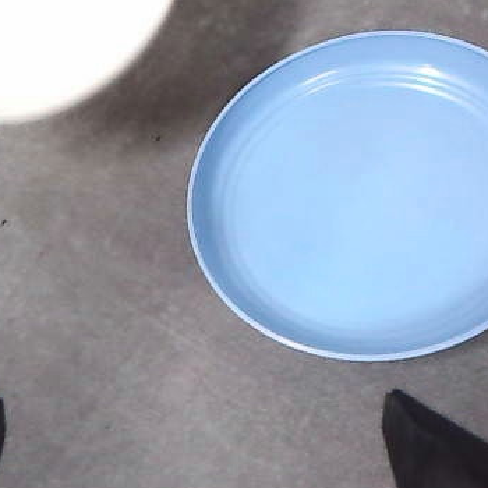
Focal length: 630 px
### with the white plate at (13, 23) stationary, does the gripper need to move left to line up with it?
Yes.

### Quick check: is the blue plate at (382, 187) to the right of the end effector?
Yes.

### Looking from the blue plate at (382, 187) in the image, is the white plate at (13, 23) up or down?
Up.

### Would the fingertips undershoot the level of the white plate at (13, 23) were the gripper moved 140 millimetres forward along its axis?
Yes.

